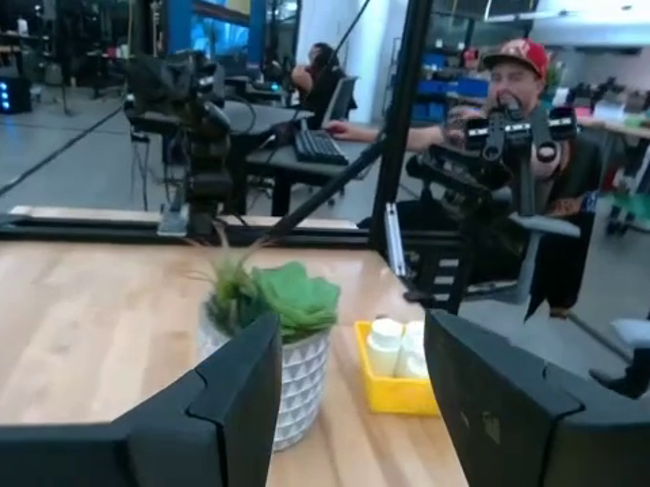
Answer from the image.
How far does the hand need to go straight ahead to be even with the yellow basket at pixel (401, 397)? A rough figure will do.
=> 0.30 m
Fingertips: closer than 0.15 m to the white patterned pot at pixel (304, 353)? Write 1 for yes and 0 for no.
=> 0
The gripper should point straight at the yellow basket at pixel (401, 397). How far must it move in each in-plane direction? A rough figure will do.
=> Right: 0.09 m, down: 0.26 m
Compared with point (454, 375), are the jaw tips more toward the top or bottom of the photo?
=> Top
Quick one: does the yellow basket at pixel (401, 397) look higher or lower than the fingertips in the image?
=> Lower
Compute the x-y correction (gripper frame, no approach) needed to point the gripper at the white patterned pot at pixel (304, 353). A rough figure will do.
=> Left: 0.02 m, down: 0.17 m
